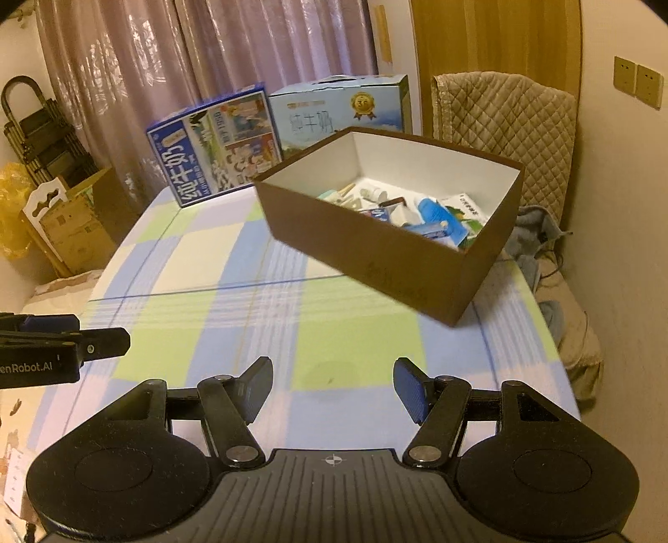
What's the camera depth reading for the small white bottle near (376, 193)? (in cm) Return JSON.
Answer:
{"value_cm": 53.1}
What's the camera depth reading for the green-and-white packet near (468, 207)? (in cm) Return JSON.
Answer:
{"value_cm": 45.0}
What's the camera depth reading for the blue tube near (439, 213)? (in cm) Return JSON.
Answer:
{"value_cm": 45.7}
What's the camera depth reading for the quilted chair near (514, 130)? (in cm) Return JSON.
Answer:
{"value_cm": 60.9}
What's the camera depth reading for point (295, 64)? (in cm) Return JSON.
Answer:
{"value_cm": 119.5}
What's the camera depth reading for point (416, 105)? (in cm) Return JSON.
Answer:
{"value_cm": 66.7}
